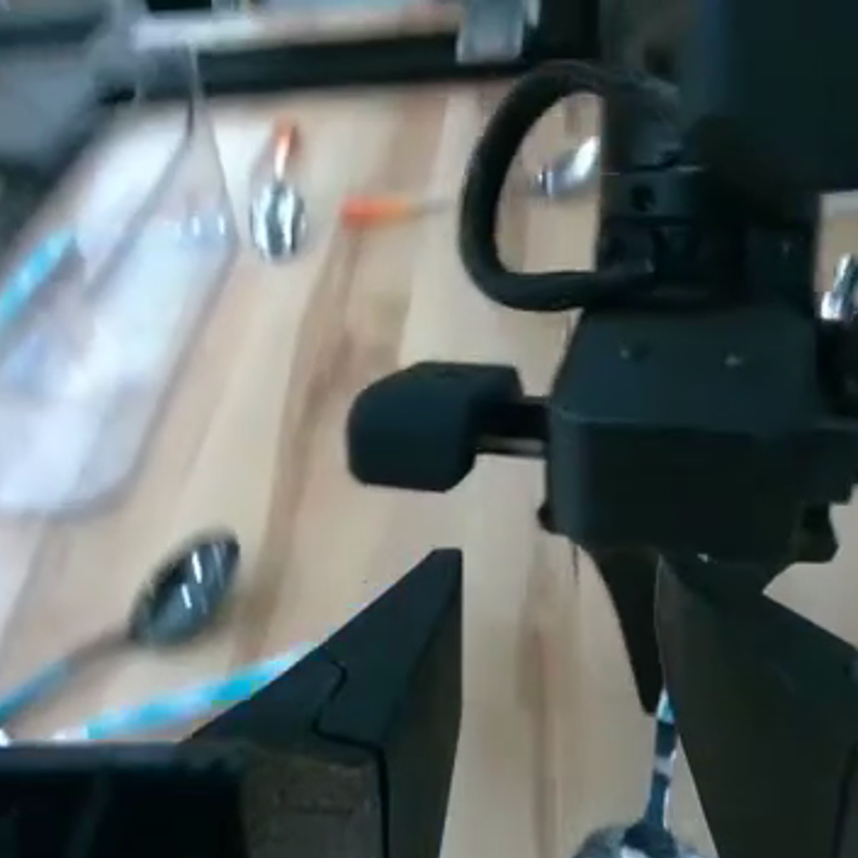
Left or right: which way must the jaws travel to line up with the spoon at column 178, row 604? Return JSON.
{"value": "left"}
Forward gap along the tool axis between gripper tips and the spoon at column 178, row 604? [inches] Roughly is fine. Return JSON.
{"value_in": 7}
